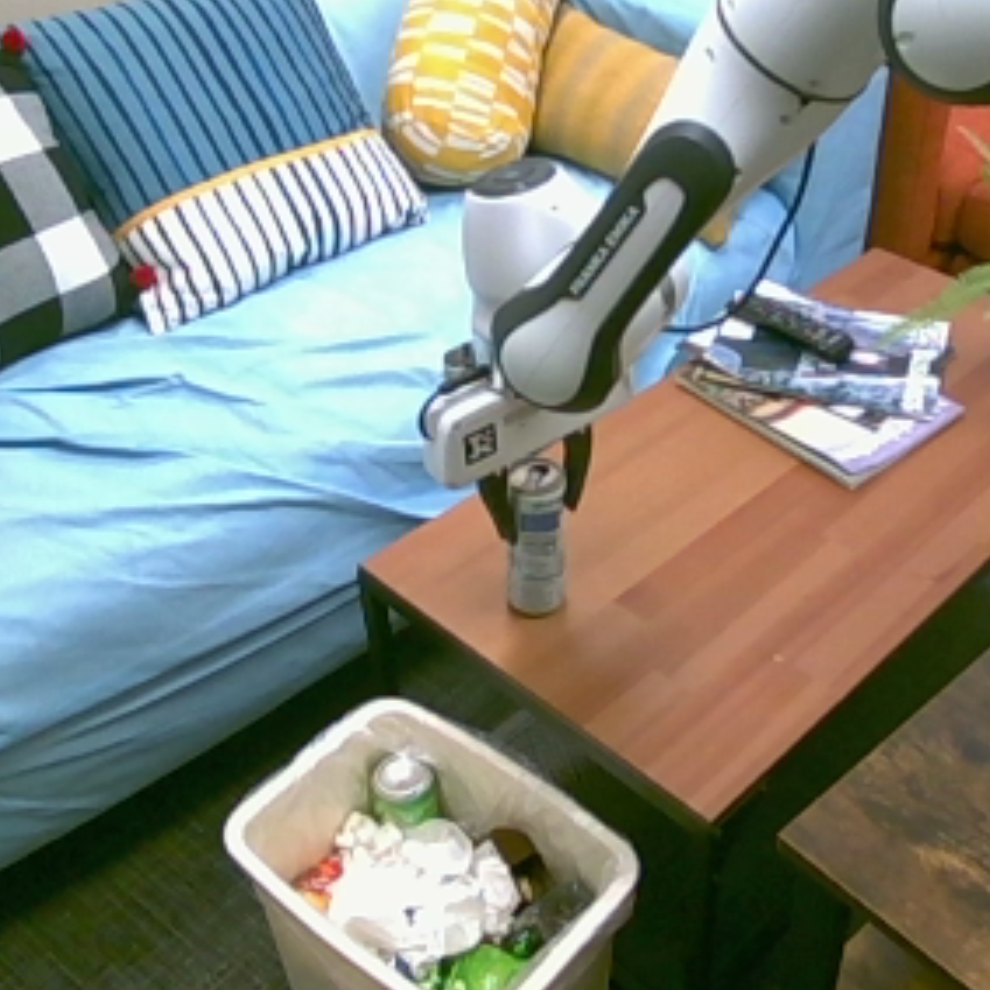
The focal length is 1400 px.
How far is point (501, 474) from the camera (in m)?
1.185
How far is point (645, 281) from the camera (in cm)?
92.5
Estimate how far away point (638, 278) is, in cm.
92.5
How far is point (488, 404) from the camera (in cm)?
112.8
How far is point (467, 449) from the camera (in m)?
1.136
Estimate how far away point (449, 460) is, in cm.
112.9
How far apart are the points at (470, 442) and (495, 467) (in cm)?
4.9
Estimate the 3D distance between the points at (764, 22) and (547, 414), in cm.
43.9
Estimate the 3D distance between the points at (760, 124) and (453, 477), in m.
0.421
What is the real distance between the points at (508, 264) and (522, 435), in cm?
17.5
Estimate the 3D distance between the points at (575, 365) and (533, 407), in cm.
20.5
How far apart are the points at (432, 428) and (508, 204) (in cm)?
20.2
